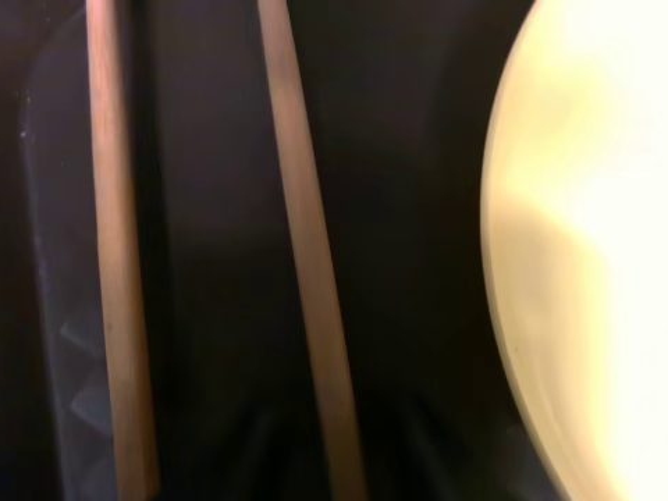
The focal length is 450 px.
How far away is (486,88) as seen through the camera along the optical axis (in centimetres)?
10.5

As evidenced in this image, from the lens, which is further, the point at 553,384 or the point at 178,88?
the point at 178,88

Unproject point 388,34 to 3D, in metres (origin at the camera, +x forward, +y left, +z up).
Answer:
(0.108, -0.013, 0.052)

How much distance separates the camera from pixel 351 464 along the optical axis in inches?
3.11

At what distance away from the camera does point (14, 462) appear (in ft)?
0.319

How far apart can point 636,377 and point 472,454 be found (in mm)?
36

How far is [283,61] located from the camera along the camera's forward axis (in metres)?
0.093

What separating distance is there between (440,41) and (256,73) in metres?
0.044

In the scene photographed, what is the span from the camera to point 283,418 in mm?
92

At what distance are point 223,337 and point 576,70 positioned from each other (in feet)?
0.305

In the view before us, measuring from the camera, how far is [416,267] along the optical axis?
99 mm

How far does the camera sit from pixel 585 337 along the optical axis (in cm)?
8.9

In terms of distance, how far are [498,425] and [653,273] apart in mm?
45

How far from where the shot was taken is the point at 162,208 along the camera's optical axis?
0.105 m

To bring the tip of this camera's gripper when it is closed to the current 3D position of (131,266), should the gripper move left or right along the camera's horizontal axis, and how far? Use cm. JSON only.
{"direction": "left", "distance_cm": 4.0}

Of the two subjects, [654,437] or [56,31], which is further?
[56,31]

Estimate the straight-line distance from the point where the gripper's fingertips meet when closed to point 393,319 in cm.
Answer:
2.4

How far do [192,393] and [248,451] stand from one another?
0.031m

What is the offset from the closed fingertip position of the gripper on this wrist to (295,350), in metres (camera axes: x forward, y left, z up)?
(0.001, 0.007, 0.013)

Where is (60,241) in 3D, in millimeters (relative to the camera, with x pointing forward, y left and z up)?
(104, 64, 2)

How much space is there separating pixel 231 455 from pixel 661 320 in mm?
87

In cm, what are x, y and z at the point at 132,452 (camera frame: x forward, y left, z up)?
(8.6, 3.9, -3.9)

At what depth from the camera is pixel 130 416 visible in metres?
0.086

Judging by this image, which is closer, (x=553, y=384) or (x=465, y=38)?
(x=553, y=384)
